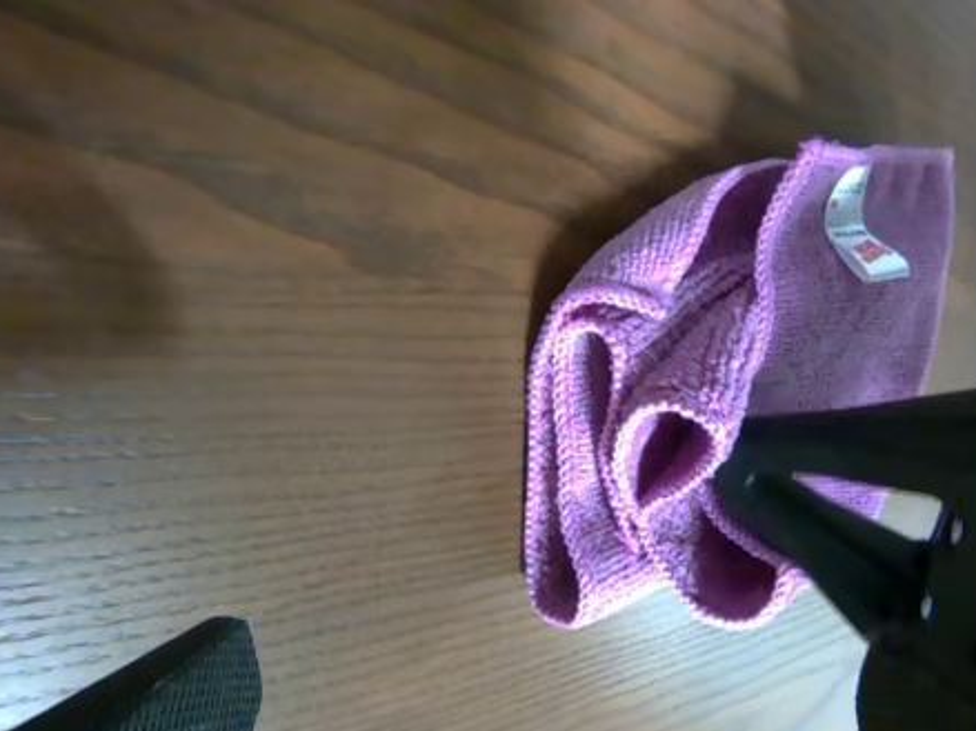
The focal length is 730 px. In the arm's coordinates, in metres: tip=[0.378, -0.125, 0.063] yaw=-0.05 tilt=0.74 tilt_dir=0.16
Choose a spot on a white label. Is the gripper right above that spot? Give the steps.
White label: at (857, 227)
Where the gripper would land: (305, 476)
Gap right in the picture ≈ 0.156 m
Gap up in the picture ≈ 0.046 m
Picture right, in the arm's axes = (cos(yaw), sin(yaw)) = (cos(-0.05), sin(-0.05)) = (0.999, -0.050)
Picture up, in the arm's axes = (-sin(yaw), cos(yaw)) = (0.050, 0.999)
Move = gap right × picture right + gap up × picture up = 0.156 × (0.999, -0.050) + 0.046 × (0.050, 0.999) = (0.158, 0.038) m
Goal = tip + move = (0.378, -0.125) + (0.158, 0.038) = (0.536, -0.087) m
Distance to move = √(0.158² + 0.038²) = 0.163 m
Lined up (within 0.02 m)? 0.163 ≥ 0.02, so no
